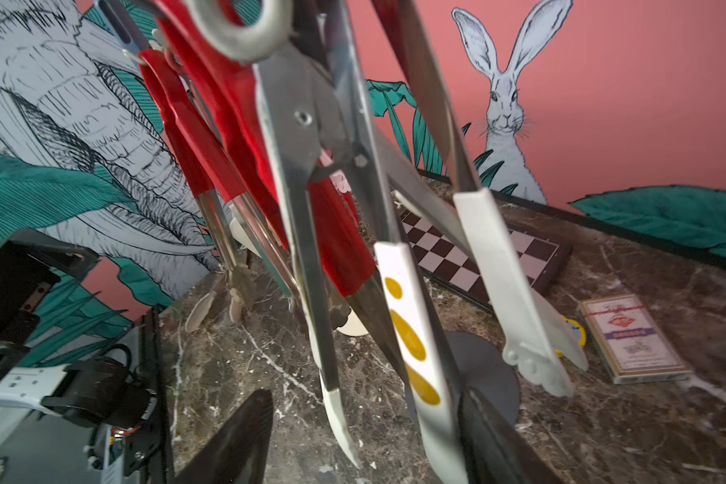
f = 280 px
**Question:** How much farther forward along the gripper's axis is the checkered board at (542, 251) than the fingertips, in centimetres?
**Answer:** Something like 29.6 centimetres.

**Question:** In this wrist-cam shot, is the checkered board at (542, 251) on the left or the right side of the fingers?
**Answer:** Right.

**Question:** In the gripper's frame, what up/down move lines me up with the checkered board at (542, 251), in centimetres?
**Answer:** Move 9.9 centimetres down.

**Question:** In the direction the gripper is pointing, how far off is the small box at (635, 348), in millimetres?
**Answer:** 162 millimetres more.

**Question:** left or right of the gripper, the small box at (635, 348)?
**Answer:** Right, I think.

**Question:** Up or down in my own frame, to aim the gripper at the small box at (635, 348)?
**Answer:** It's down in the gripper's frame.

